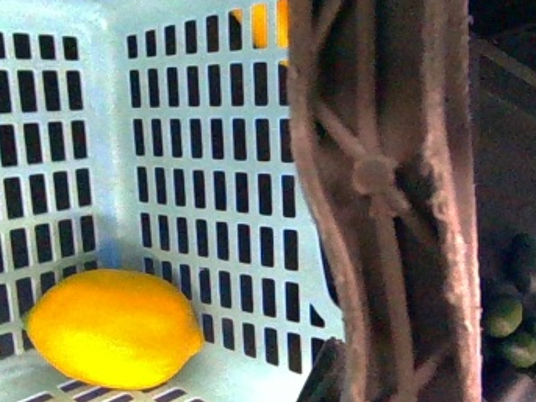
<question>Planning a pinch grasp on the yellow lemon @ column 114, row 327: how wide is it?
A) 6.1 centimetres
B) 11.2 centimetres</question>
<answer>A)</answer>
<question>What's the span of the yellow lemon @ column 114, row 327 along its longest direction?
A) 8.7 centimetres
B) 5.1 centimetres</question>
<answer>A)</answer>
